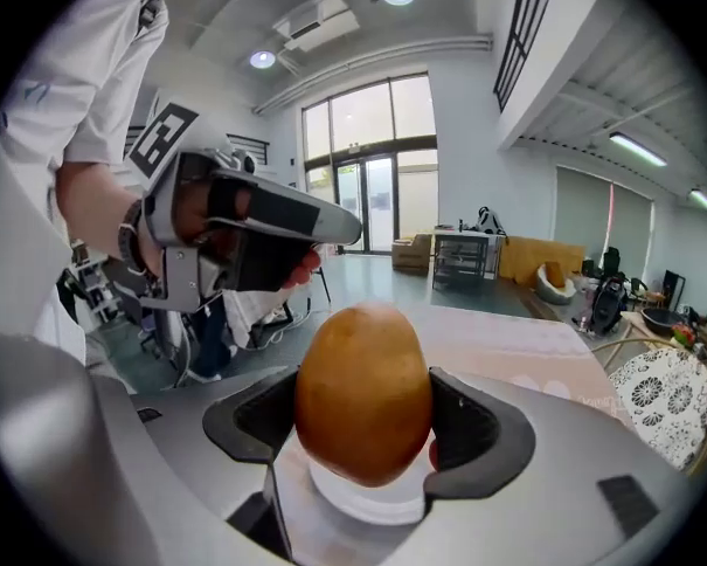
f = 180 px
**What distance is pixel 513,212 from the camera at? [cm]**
about 241.3 cm

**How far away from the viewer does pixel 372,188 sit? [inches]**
about 147.8 in

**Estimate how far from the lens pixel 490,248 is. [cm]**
about 257.6 cm

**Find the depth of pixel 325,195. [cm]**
about 426.1 cm

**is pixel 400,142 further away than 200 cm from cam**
yes

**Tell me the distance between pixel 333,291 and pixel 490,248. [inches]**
about 108.1 in

